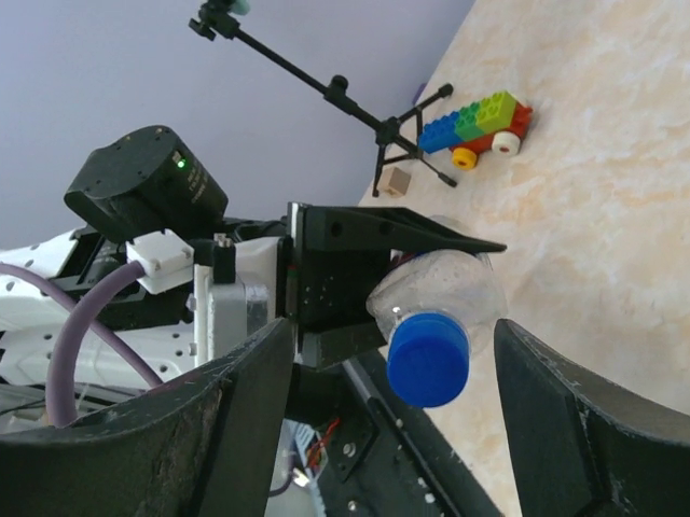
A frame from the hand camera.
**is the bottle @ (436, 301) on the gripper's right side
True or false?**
True.

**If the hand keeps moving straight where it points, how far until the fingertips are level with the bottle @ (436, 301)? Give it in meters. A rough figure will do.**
Close to 0.05 meters.

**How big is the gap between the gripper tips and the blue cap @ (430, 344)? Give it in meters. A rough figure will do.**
0.02 meters away.

